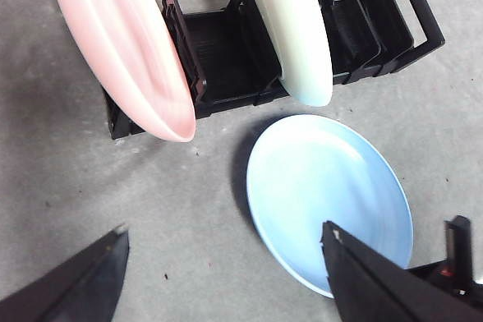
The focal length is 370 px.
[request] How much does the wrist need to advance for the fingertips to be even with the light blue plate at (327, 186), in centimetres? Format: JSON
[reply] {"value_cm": 28.7}
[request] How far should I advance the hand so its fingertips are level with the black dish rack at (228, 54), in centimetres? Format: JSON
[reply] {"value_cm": 33.0}
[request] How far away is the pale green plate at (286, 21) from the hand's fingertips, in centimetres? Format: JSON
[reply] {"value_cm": 20.2}
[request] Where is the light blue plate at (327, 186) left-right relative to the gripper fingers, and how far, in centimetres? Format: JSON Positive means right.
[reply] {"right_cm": 11.7}
